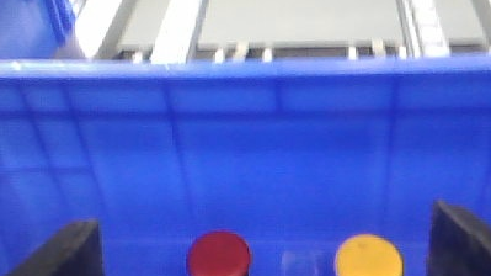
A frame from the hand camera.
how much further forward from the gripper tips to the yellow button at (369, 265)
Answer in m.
0.195 metres.
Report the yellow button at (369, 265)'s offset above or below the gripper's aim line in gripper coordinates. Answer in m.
Down by 0.145 metres.
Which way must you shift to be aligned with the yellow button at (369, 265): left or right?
Right.
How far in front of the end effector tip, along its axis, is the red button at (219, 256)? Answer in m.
0.208 metres.
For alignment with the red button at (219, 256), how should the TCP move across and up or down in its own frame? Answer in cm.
Left by 2.4 centimetres / down by 14.9 centimetres.
